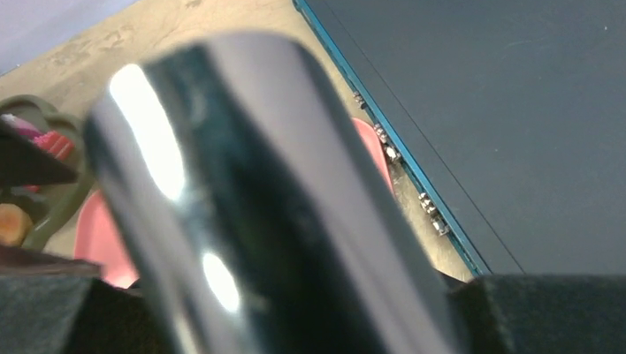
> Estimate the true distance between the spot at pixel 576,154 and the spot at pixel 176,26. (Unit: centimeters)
~45.8 cm
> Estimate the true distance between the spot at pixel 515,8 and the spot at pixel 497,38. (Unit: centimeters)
~3.3 cm
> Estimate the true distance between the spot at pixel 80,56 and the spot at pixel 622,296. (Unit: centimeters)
~62.8 cm
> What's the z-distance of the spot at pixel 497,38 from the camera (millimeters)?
About 301 mm.
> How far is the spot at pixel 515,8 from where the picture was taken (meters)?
Around 0.307 m.
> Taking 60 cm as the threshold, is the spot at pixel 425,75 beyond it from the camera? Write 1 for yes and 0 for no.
0
